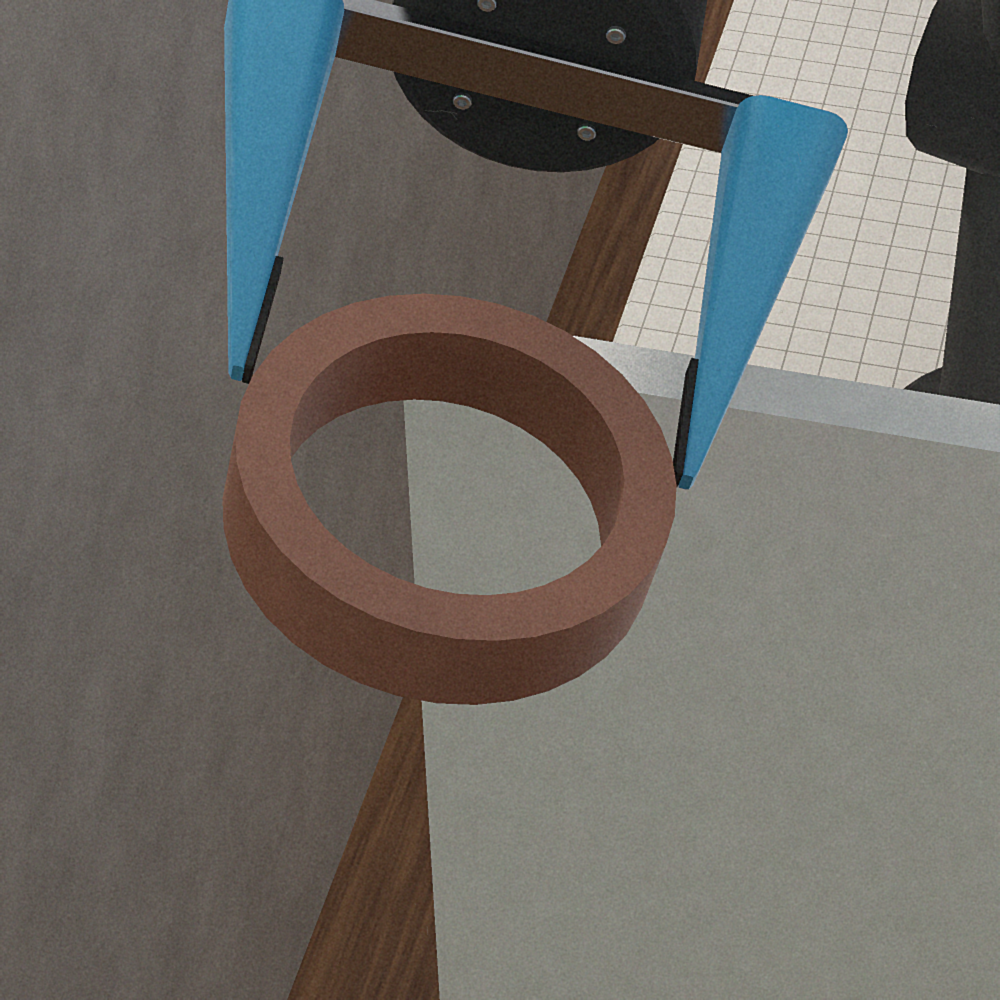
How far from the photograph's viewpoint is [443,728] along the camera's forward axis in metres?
0.98

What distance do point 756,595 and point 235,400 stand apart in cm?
62.7

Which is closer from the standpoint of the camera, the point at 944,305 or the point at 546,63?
the point at 546,63

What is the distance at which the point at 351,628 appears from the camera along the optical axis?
23.91 inches

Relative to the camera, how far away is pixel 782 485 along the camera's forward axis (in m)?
0.85

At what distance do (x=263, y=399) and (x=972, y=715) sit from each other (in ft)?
1.15

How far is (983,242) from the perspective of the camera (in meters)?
0.98

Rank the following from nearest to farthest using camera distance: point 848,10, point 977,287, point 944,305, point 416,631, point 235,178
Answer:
point 416,631 → point 235,178 → point 977,287 → point 944,305 → point 848,10

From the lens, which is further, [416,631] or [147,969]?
[147,969]

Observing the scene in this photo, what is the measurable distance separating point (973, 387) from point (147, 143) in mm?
431

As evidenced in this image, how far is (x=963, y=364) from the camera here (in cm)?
102.2

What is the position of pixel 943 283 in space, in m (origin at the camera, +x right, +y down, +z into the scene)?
(0.185, -0.090, 1.184)

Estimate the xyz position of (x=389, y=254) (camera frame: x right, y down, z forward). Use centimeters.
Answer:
(-6.8, -15.0, 173.3)

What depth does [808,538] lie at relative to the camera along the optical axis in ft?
2.85

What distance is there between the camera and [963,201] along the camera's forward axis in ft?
3.26

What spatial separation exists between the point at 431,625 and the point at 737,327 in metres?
0.13

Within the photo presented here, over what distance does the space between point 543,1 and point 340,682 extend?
3.627ft

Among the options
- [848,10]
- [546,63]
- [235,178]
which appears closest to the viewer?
[235,178]

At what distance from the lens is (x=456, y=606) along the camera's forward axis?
607mm

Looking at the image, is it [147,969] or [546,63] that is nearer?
[546,63]

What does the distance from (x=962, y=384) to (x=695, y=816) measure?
18.8 cm

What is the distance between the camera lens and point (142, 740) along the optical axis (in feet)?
4.65

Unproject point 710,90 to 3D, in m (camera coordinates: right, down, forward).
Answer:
(0.054, -0.106, 0.734)
